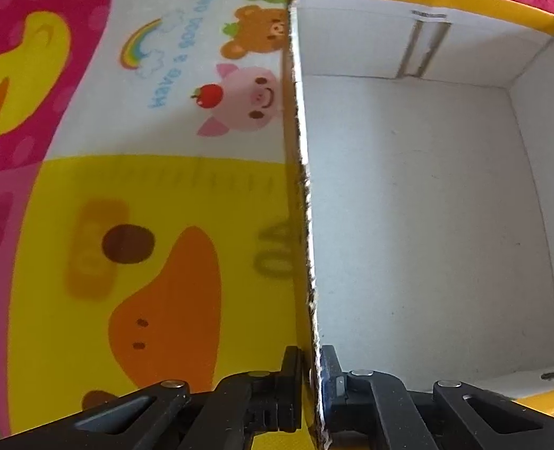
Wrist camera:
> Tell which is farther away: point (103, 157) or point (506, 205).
point (103, 157)
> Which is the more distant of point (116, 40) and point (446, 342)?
point (116, 40)
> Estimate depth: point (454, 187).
19.0 centimetres
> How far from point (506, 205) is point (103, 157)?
23.0 centimetres
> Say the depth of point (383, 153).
19.3 centimetres
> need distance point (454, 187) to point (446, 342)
7.9 centimetres
